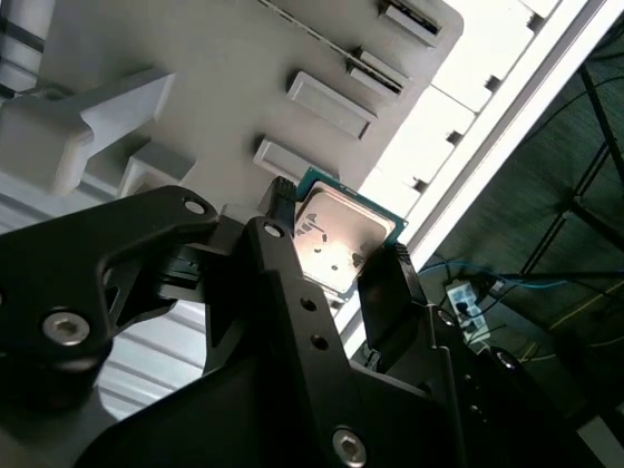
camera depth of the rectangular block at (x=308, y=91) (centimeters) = 27.1
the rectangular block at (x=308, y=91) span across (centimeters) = 1.7
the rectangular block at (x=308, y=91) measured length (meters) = 0.055
